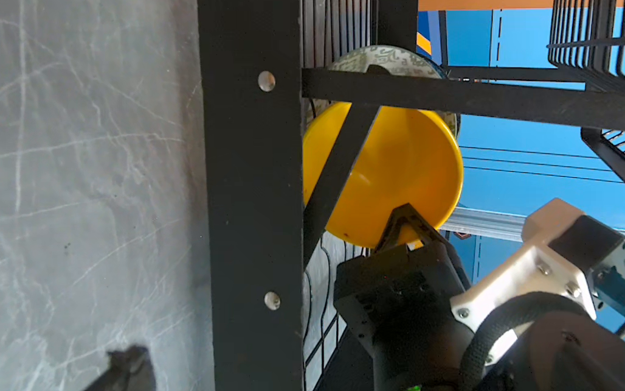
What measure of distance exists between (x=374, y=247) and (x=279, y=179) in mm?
141

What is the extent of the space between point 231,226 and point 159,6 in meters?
0.102

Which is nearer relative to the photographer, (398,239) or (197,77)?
(197,77)

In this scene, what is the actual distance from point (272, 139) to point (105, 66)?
7.3cm

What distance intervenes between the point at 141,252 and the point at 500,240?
946mm

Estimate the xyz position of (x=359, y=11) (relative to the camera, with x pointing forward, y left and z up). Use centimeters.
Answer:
(37.7, -4.6, 16.8)

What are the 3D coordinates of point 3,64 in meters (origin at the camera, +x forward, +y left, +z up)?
(0.140, 0.100, 0.041)

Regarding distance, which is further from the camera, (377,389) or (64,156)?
(377,389)

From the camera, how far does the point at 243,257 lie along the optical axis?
20.4 centimetres

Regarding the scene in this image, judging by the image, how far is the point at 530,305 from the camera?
171 mm

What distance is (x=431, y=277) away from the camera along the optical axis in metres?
0.211

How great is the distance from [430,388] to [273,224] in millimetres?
98

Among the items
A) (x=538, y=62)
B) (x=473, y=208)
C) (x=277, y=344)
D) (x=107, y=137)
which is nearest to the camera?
(x=107, y=137)

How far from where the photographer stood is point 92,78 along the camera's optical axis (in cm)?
16.8

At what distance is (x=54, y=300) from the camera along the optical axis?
6.79 inches

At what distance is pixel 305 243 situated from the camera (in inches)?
7.71

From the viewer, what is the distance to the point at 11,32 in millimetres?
140

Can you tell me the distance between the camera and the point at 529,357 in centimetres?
12.1

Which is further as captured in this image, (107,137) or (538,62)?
(538,62)

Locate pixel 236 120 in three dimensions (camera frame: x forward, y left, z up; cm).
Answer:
(18.6, 3.3, 3.2)

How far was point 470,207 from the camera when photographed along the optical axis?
3.264 ft

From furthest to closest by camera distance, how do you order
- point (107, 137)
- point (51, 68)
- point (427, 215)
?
point (427, 215)
point (107, 137)
point (51, 68)
